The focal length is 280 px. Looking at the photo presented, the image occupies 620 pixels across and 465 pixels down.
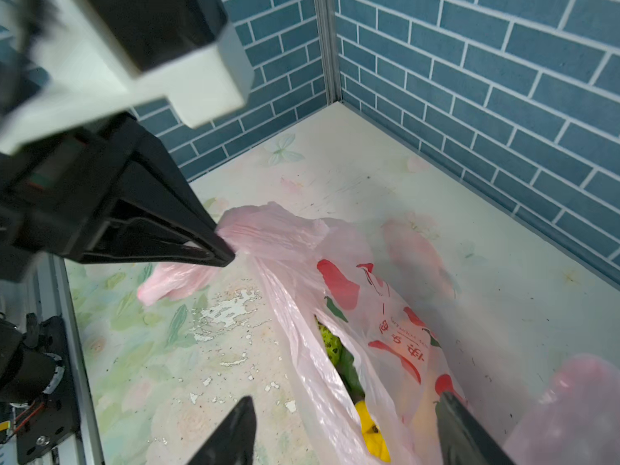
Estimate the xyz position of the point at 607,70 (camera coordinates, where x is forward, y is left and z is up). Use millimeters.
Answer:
(298, -347, 179)

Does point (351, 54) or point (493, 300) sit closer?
point (493, 300)

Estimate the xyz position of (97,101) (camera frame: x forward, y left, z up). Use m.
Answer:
(0.113, 0.075, 0.044)

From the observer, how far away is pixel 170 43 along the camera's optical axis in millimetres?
102

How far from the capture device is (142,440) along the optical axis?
0.396 meters

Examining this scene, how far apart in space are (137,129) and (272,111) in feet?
2.125

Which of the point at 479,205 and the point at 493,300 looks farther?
the point at 479,205

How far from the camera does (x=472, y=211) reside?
50.1 cm

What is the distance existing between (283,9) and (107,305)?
65.6 centimetres

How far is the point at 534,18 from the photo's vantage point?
0.338m

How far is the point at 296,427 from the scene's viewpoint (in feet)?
1.193

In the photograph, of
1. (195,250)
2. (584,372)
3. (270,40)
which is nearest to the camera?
(195,250)

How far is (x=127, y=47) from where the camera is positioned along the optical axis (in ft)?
0.334

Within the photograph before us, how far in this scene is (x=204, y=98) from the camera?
0.115 metres

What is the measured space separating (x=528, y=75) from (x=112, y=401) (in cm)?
74.2

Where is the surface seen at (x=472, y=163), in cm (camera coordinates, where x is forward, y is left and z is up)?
(53.1, -32.6, 12.8)

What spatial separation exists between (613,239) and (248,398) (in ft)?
1.822

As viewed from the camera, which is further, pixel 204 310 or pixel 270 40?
pixel 270 40

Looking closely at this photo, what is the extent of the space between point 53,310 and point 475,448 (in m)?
0.697

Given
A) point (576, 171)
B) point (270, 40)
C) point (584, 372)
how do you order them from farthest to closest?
point (270, 40) > point (576, 171) > point (584, 372)

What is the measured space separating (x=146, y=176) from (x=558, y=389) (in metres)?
0.492

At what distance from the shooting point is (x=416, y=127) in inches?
24.31

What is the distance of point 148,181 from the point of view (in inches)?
6.29
